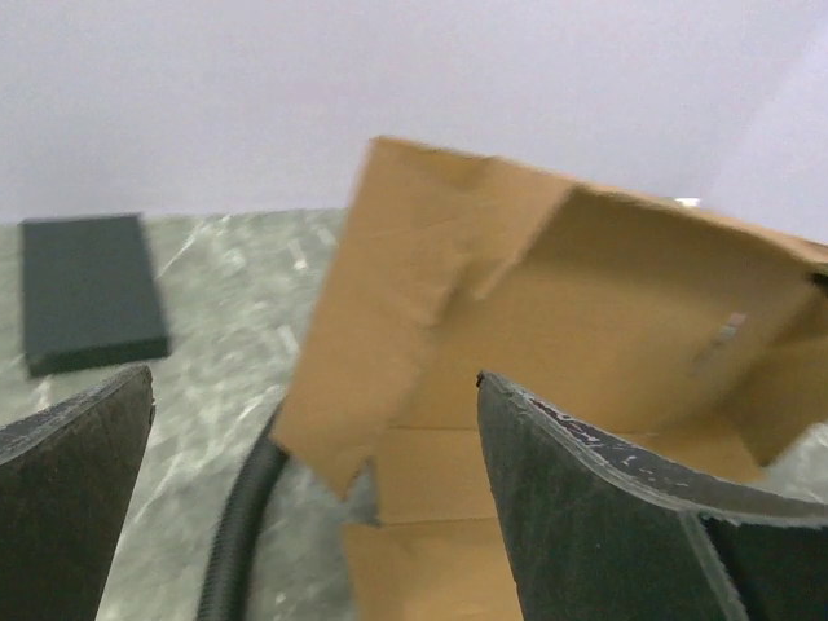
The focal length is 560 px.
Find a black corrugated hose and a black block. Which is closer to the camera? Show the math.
Black corrugated hose: pixel (225, 594), depth ≈ 30.0 cm
Black block: pixel (92, 300), depth ≈ 42.6 cm
Depths: 30.0 < 42.6
Closer: black corrugated hose
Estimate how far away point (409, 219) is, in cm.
23.1
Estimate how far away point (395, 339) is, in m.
0.252
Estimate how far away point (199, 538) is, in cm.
33.7
